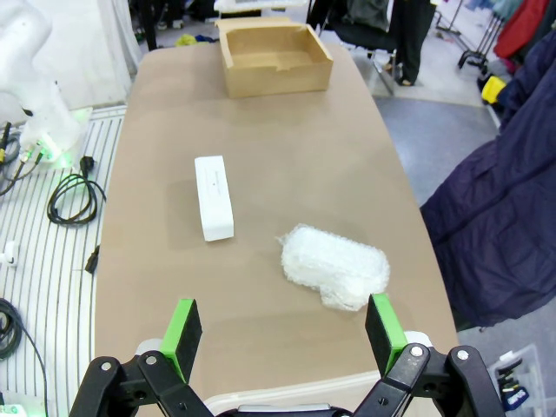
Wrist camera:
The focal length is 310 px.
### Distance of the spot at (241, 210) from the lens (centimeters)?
It's 54.9 centimeters away.

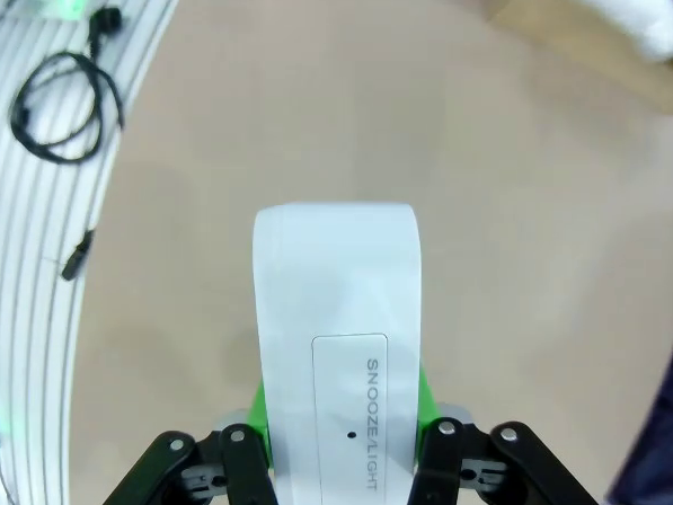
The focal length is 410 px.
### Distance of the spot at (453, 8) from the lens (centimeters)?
It's 29.6 centimeters away.

